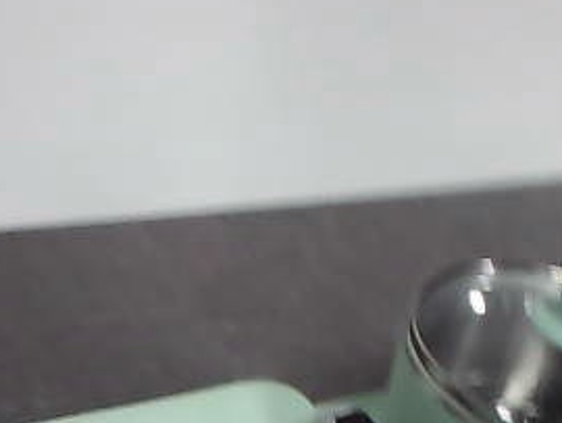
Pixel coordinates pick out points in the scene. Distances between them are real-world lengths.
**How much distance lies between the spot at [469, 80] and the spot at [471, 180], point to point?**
approx 11.3cm

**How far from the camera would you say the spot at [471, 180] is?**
I'd say 96.3cm.

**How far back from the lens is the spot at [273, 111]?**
80.8cm, roughly.

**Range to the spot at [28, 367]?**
Depth: 59.1cm.

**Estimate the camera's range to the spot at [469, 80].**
Roughly 89.6cm.

